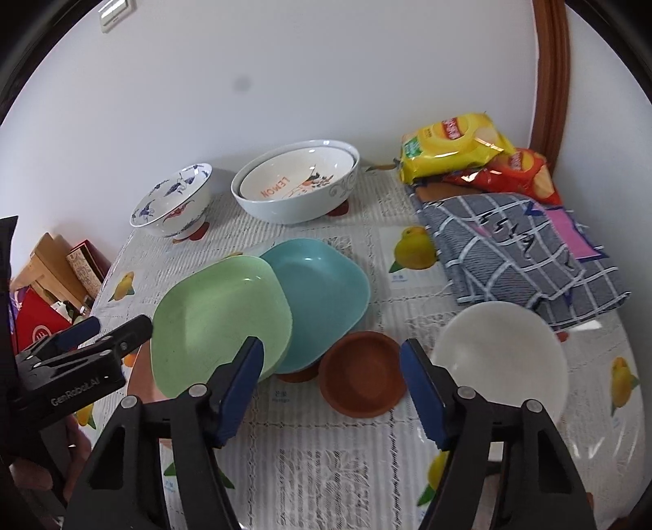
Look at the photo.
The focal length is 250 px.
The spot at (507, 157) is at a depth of 12 in.
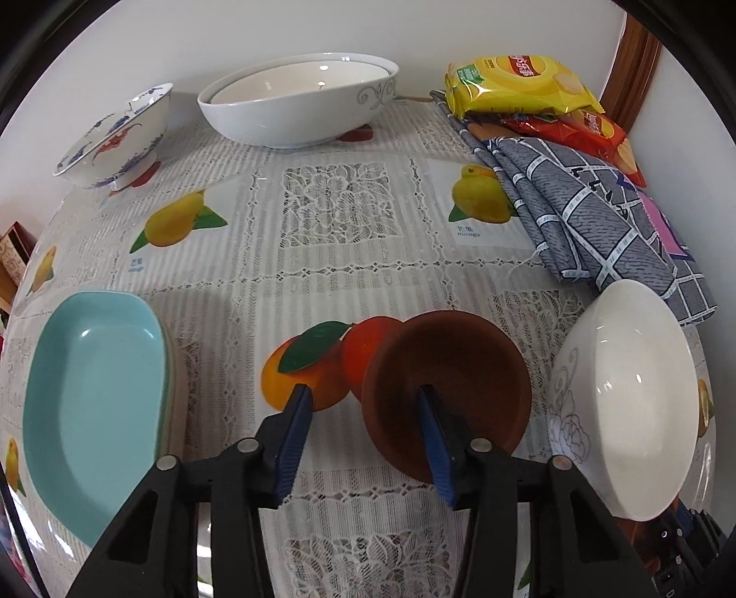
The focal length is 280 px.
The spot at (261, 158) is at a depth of 8 in.
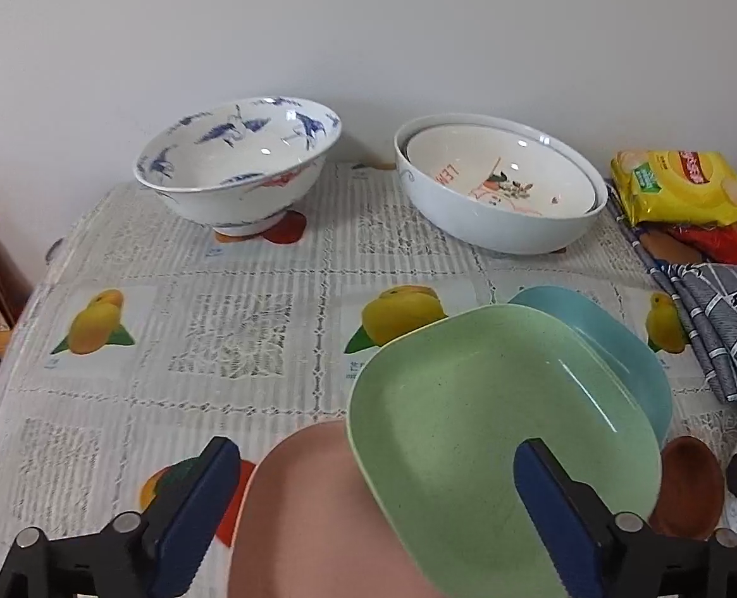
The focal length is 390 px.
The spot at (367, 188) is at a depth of 15 in.
